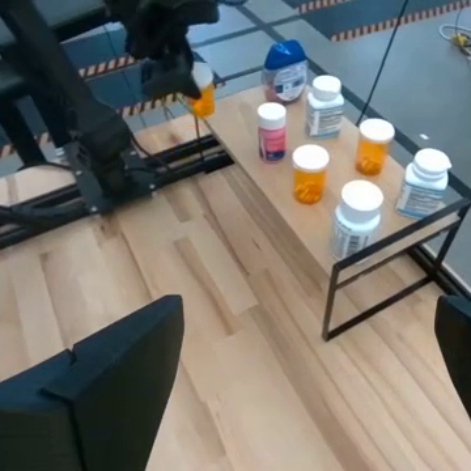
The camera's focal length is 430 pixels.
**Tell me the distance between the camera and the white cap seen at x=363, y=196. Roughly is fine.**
443mm

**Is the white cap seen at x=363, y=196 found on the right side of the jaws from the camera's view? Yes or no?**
Yes

